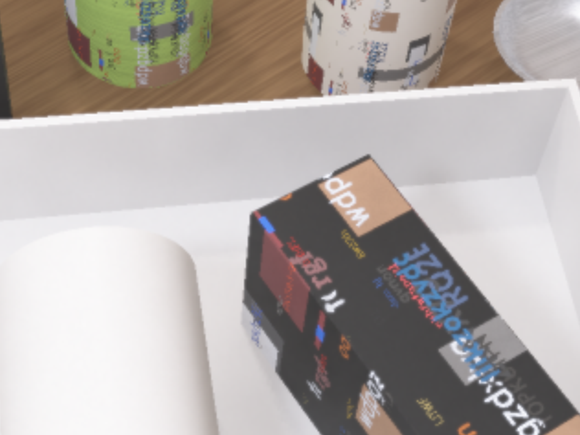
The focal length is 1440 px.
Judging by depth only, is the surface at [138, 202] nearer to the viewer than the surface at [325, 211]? No.
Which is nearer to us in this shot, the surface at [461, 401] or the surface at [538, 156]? The surface at [461, 401].
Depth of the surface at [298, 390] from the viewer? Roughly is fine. 25 in.
